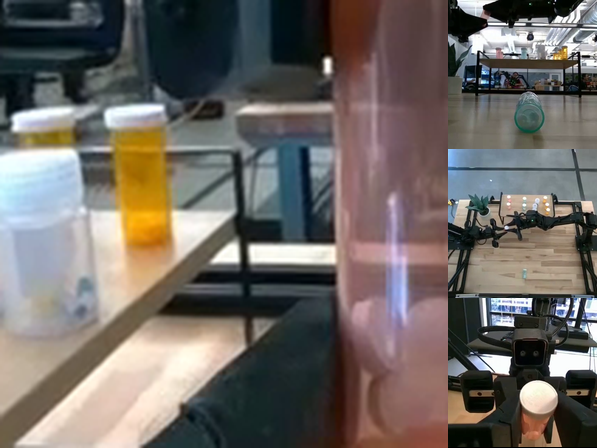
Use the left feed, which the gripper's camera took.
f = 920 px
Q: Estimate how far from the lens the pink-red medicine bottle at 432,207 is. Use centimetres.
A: 9.2 cm
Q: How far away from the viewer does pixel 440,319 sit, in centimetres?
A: 9.1 cm
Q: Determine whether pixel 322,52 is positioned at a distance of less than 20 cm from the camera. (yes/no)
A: Yes
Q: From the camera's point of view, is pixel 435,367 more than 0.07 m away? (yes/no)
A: Yes
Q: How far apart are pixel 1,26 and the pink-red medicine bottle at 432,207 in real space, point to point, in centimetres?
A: 13.3 cm
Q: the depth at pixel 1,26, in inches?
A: 7.9 in
